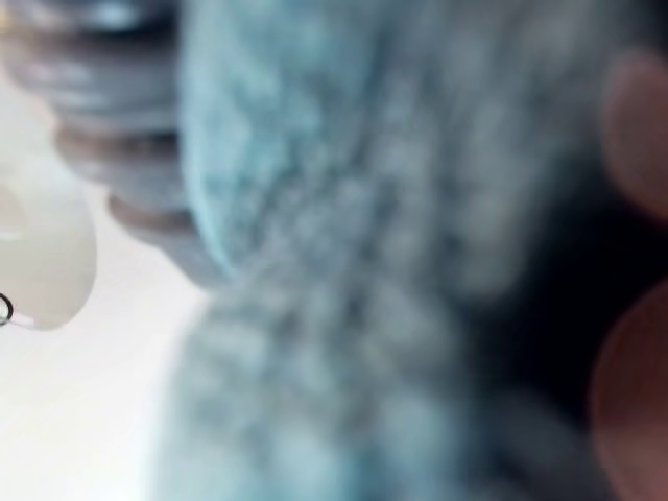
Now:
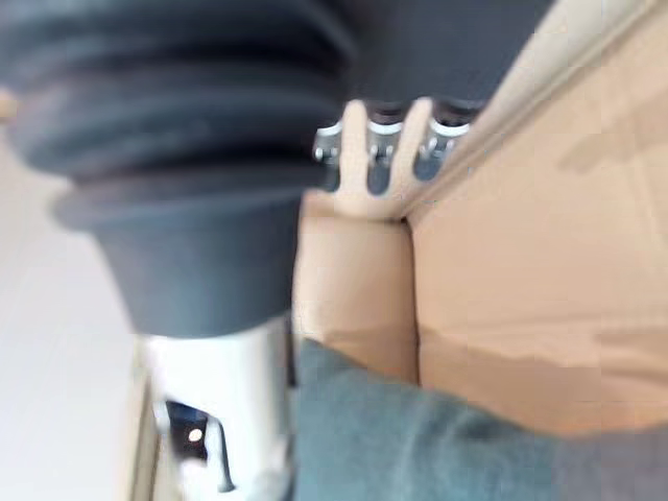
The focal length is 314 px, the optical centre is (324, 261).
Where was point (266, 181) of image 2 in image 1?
moved
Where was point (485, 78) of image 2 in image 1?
moved
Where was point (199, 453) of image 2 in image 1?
moved
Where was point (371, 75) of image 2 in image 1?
moved
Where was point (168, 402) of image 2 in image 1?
moved
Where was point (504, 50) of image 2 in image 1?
moved
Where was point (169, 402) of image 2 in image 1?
moved
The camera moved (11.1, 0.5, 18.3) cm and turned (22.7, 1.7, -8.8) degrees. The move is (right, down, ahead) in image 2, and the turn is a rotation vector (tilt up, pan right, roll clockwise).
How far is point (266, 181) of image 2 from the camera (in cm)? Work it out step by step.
Same point in image 1: it moved, so can't triangulate
Depth by eye ≈ 4.8 cm
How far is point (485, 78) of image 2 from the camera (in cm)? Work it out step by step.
Same point in image 1: it moved, so can't triangulate
Depth by eye ≈ 8.0 cm
